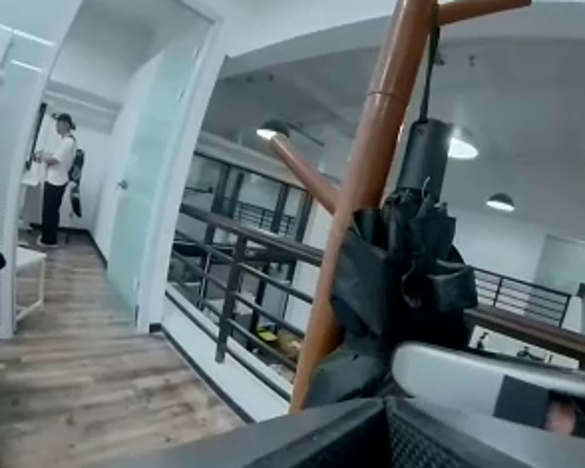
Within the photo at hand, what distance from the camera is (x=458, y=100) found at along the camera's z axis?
12.645 ft

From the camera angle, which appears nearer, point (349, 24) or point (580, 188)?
point (349, 24)

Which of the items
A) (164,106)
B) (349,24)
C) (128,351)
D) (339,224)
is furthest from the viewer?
(164,106)

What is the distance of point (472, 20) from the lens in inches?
44.41

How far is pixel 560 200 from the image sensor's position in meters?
4.329

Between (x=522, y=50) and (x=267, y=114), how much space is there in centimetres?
458.9

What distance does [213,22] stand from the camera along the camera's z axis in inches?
92.57

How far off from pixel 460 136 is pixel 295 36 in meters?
1.902

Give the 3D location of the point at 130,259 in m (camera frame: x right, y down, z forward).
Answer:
(-1.495, 0.219, 2.765)

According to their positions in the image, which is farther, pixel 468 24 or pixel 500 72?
pixel 500 72

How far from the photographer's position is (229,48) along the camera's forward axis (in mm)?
2520

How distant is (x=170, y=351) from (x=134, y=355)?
29.0 cm

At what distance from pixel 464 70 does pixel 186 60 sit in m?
3.176

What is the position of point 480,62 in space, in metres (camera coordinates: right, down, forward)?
(2.103, -2.136, 2.858)

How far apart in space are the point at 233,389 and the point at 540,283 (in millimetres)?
6210

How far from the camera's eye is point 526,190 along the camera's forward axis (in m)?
4.841

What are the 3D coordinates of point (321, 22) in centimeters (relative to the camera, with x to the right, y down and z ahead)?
(11.3, -135.7, 174.5)

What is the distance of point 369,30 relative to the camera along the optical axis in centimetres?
157.3

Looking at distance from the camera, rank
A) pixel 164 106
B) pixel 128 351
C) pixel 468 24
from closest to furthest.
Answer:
pixel 468 24 < pixel 128 351 < pixel 164 106

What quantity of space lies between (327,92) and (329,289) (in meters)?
5.839

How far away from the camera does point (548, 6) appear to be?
0.798 m

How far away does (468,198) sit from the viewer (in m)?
5.722

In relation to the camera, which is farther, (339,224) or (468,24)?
(468,24)
